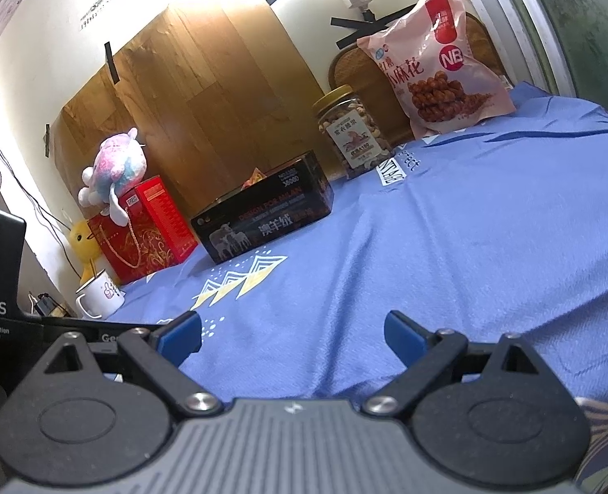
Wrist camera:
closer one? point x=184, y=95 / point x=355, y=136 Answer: Pretty sure it's point x=355, y=136.
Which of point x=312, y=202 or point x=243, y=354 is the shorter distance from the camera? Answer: That's point x=243, y=354.
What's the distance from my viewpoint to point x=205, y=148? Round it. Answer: Looks like 25 inches.
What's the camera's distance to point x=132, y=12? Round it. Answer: 19 inches.
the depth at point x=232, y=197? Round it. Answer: Somewhere near 16 inches.
